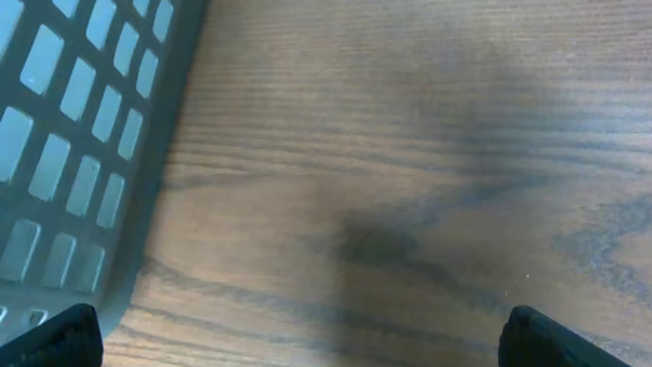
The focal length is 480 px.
Q1. How far back from the lens is the spot at pixel [221, 277]? Report lengths in metres.
A1. 0.259

Q2. For the spot at pixel [368, 15] and the spot at pixel [405, 218], whose distance to the camera is larger?
A2. spot at pixel [368, 15]

Q3. What is the depth value of the spot at pixel [129, 65]? Report lengths in metres.
A3. 0.233

Q4. From the camera, how far is the spot at pixel [64, 213]? Report lengths in metres.
A4. 0.197

Q5. The spot at pixel [83, 11] and the spot at pixel [22, 51]: which is further from the camera?
A5. spot at pixel [83, 11]

Q6. How far do you reckon the spot at pixel [221, 277] is from the spot at pixel [129, 65]? Report lengths in metres.
A6. 0.120

Q7. Measure how far the spot at pixel [64, 213] and the spot at pixel [368, 15] are from each other. Report lengths in metres.
A7. 0.202

